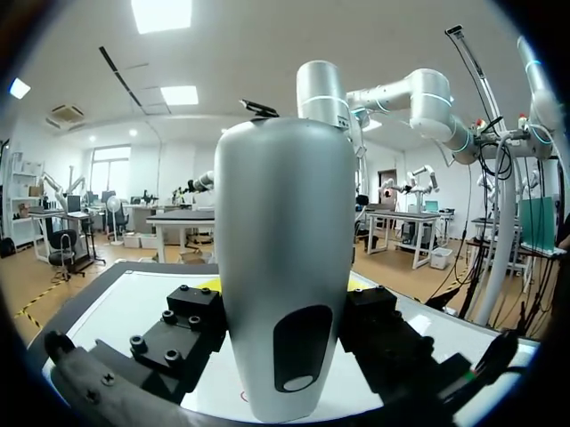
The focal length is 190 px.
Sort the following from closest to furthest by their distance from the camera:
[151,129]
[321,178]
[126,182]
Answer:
1. [321,178]
2. [151,129]
3. [126,182]

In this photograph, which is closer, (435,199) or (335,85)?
(335,85)

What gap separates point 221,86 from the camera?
2315mm

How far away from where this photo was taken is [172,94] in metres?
2.230

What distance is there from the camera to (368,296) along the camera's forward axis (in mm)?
76

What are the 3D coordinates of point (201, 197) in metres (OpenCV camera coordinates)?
(-2.135, -0.254, 4.553)

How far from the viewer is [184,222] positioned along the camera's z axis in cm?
129.7

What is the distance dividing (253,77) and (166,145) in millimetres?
3397

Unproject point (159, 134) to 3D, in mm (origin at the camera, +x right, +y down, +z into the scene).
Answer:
(-3082, -1813, 3673)

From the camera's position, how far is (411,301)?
26.6 centimetres

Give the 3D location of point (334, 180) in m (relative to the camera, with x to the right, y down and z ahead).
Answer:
(0.018, -0.010, 0.064)

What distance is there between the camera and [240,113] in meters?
3.339

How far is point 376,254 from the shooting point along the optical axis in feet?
9.856

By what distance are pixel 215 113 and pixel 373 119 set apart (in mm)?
3232

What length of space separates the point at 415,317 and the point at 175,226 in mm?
1507

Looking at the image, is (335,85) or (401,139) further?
(401,139)

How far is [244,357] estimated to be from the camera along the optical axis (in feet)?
0.230

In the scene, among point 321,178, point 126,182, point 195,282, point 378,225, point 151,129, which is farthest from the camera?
point 378,225

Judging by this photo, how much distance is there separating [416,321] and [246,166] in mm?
327

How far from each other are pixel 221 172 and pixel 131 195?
5543 millimetres

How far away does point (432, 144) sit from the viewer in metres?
3.945

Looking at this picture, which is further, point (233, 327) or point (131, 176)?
point (131, 176)

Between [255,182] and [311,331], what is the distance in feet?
0.198
